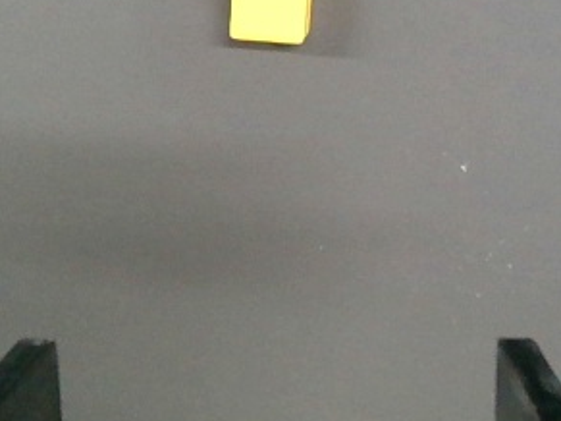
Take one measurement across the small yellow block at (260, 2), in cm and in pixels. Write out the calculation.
Physical size ~ 5.2 cm
Edge pixels: (233, 1), (311, 5)
Size in the image = sqrt((311 - 233)**2 + (5 - 1)**2) = 78 px
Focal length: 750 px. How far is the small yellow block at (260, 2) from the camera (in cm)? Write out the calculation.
Depth = focal length * physical size / size in the image = 750 * 5.2 / 78 = 50.0 cm
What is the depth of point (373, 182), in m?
0.562
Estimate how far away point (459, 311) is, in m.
0.576
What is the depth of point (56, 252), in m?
0.592
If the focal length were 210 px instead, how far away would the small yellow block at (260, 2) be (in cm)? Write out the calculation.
Depth = focal length * physical size / size in the image = 210 * 5.2 / 78 = 14.0 cm
